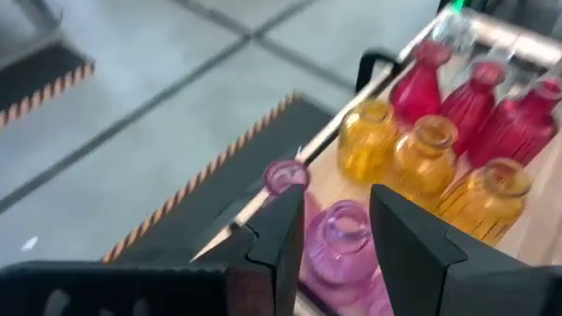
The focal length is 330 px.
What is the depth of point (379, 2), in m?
2.507
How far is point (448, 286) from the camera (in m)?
0.059
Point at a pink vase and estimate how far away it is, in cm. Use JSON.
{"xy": [519, 129], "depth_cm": 32.2}
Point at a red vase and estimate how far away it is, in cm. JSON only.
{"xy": [467, 105], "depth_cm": 36.4}
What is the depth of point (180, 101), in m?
1.867
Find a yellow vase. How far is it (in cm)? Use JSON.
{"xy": [481, 205], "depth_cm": 27.2}
